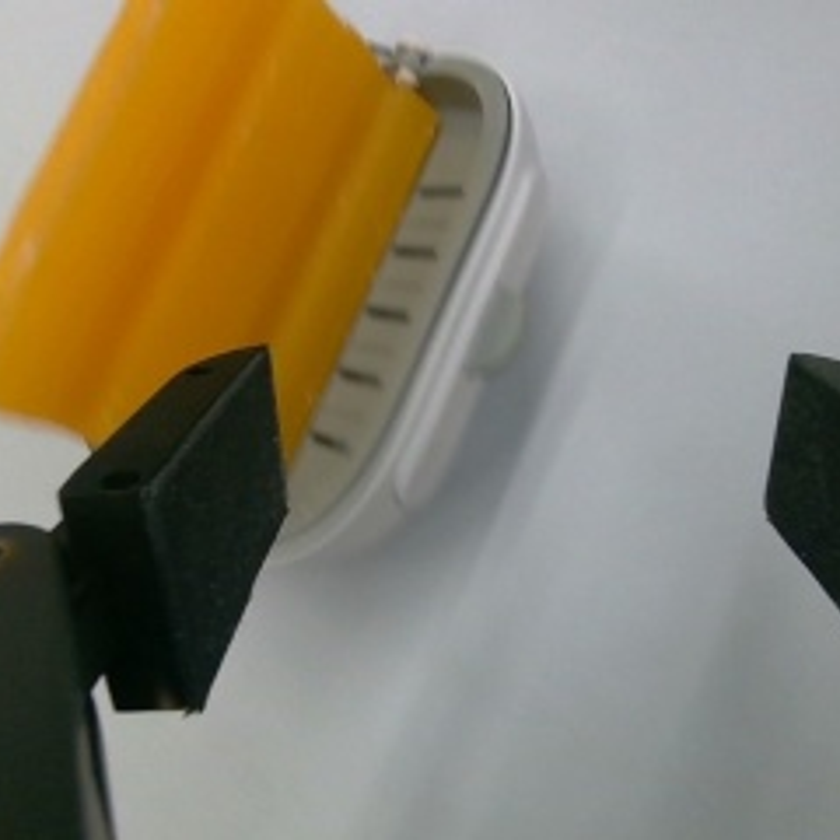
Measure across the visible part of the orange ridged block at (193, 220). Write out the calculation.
Physical span ≈ 7.3 cm
Opposite edges: (47, 161), (364, 291)
Span in the image = √((364 - 47)² + (291 - 161)²) = 343 px
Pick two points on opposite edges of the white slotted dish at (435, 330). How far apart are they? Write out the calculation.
Physical span ≈ 11.6 cm
Opposite edges: (358, 549), (506, 89)
Span in the image = √((506 - 358)² + (549 - 89)²) = 483 px
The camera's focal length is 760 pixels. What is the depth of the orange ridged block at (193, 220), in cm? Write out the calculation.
Depth = focal length × physical span / span in the image = 760 × 7.3 / 343 = 16.2 cm
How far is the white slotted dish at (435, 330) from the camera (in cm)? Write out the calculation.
Depth = focal length × physical span / span in the image = 760 × 11.6 / 483 = 18.3 cm
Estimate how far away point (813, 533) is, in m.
0.100
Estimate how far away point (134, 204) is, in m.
0.157
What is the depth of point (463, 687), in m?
0.202
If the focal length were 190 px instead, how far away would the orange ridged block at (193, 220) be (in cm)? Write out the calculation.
Depth = focal length × physical span / span in the image = 190 × 7.3 / 343 = 4.0 cm
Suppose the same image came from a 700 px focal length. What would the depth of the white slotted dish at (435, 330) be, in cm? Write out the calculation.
Depth = focal length × physical span / span in the image = 700 × 11.6 / 483 = 16.8 cm
